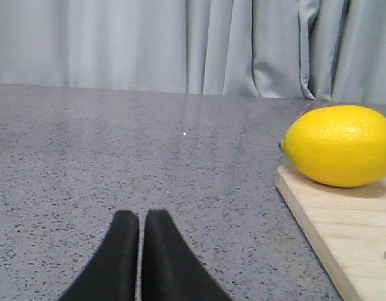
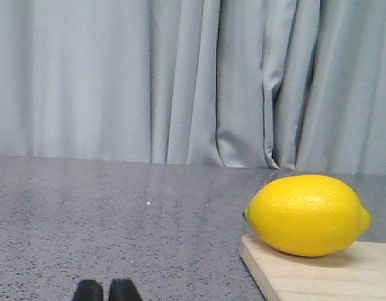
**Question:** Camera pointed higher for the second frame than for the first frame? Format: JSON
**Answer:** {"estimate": "yes"}

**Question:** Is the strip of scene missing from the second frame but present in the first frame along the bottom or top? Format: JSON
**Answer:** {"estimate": "bottom"}

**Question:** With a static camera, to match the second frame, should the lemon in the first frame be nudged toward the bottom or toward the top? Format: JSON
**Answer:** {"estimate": "toward the bottom"}

